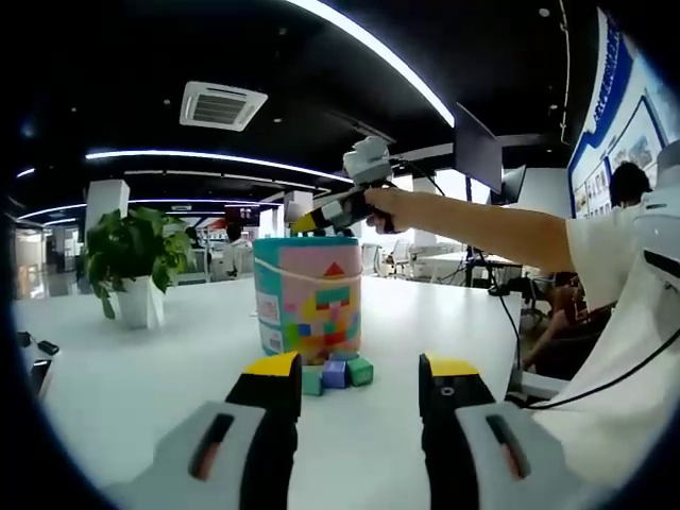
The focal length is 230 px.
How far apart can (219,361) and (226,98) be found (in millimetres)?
2531

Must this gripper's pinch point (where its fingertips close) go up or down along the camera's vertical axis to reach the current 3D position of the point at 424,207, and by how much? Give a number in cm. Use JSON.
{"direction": "up", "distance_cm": 12.4}

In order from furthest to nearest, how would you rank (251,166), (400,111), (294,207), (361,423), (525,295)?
(251,166) > (294,207) > (400,111) > (525,295) > (361,423)

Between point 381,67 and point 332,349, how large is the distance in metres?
2.803

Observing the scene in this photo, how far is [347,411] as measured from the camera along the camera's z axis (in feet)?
0.718

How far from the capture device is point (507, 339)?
14.12 inches

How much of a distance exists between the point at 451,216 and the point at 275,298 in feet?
0.926

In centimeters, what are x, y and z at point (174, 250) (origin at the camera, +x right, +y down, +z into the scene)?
(-46.6, -2.1, 44.1)

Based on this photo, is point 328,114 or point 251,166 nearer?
point 328,114

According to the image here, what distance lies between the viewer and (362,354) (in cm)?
36.8

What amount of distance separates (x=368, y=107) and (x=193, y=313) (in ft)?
11.032

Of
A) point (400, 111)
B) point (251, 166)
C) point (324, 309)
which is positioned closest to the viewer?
point (324, 309)

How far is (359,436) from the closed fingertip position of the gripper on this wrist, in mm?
144

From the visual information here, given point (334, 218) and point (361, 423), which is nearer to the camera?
point (361, 423)

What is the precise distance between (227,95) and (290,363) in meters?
2.602

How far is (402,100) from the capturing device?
254.7 centimetres

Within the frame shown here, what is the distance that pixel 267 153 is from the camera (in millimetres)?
4045

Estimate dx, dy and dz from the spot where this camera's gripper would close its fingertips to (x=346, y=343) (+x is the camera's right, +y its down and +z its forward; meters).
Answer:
(-0.011, 0.090, 0.227)

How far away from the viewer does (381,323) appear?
0.518 meters

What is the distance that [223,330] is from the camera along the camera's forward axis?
16.86 inches

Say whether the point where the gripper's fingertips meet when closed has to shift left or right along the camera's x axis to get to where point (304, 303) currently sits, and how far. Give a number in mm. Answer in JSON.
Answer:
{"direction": "left", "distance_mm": 71}

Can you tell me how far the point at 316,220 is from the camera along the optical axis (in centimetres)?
33.9

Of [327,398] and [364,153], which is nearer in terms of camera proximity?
[327,398]

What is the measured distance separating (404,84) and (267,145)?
2751mm

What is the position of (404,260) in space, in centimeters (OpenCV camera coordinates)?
(106.7, 5.4, 478.4)

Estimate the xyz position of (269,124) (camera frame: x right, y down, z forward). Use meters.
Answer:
(-1.391, -2.166, 2.977)

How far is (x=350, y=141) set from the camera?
155.84 inches
